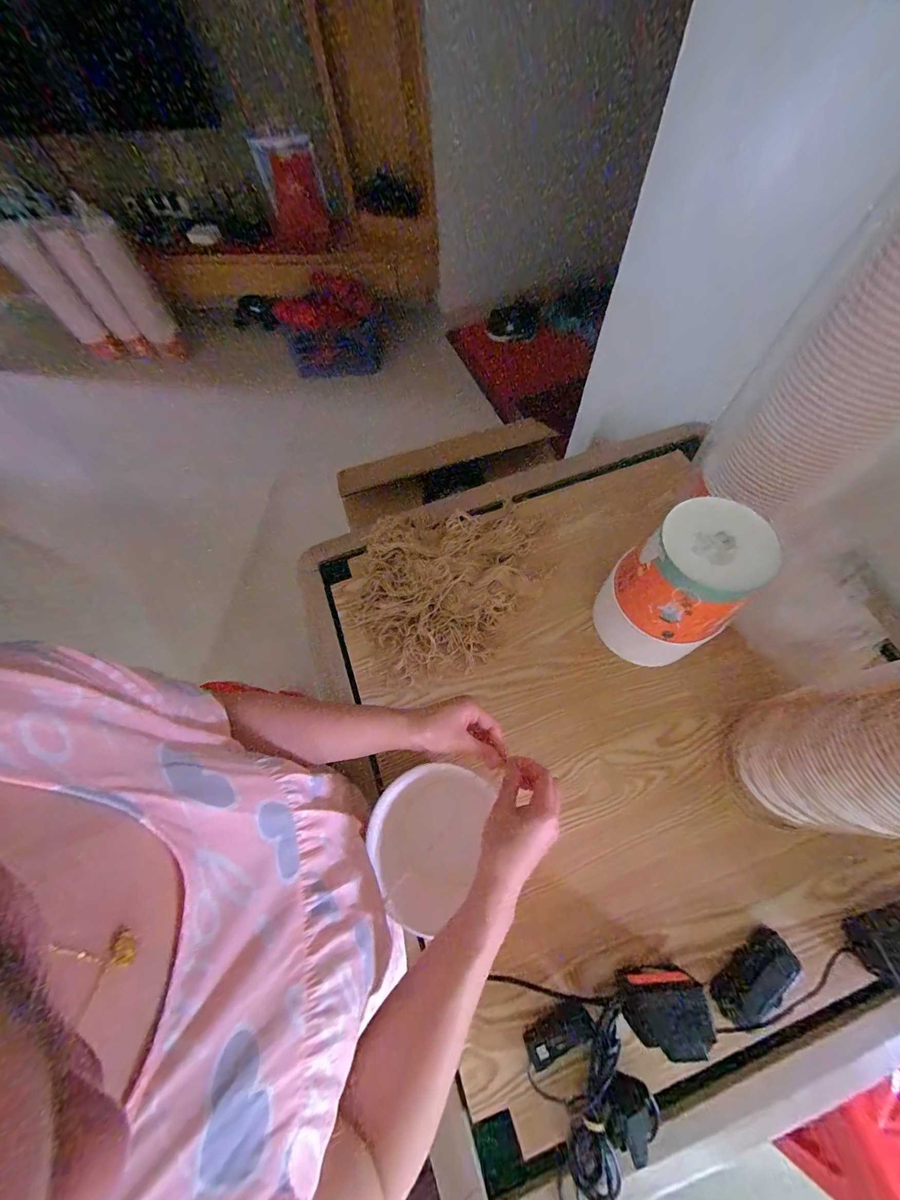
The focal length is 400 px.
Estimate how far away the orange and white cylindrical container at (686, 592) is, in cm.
57.4
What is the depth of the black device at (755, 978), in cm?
48.3
